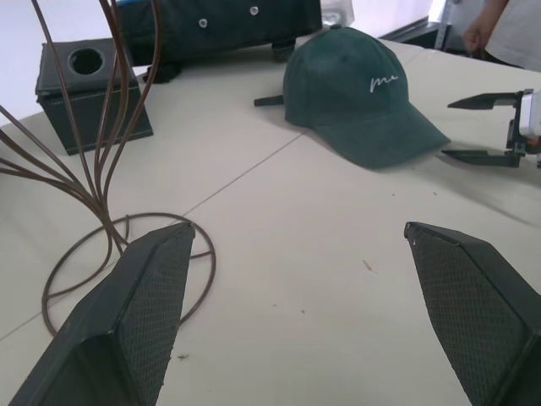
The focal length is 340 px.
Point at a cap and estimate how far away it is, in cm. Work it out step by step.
Location: (344, 80)
Endpoints: (290, 57), (440, 145)
Size in pixels = √((440 − 290)² + (145 − 57)²) = 174 px
Physical size ≈ 23.0 cm
Depth = focal length × physical size / size in pixels = 340 × 23.0 / 174 = 44.9 cm
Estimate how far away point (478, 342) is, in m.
0.07
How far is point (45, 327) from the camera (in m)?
0.27
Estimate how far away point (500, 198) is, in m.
0.35
